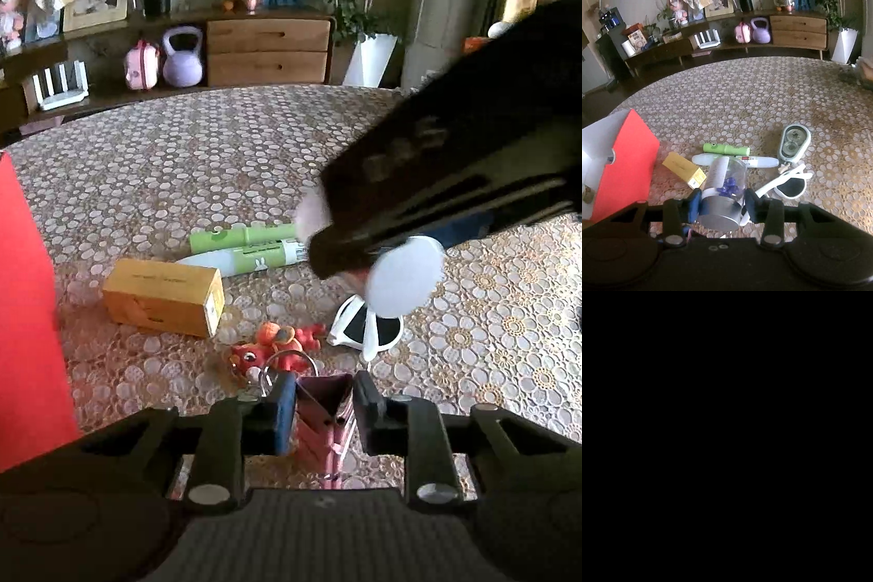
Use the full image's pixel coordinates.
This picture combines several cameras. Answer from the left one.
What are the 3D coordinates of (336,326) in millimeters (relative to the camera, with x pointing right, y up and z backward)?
(26, -21, -225)

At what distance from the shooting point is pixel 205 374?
21.7cm

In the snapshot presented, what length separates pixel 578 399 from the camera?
0.664 feet

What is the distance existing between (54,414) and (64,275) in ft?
0.47

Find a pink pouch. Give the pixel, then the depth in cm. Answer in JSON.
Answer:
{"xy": [323, 426], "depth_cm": 14.4}

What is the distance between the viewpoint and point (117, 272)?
0.23 meters

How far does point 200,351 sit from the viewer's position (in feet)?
0.75

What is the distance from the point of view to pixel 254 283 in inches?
10.47

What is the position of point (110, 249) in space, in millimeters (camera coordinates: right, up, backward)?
(-145, 33, -287)

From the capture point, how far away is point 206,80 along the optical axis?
1449 millimetres

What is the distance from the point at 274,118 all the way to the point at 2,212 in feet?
1.21

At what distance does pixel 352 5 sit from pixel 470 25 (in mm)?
516

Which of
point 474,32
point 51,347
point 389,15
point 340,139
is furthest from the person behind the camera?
point 389,15

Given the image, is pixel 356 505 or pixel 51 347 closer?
pixel 356 505

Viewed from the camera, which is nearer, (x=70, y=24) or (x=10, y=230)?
(x=10, y=230)

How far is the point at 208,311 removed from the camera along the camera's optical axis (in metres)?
0.22

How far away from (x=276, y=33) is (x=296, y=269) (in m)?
1.46

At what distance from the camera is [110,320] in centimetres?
23.9

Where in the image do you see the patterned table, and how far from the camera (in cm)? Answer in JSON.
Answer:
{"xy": [203, 159], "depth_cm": 38.4}
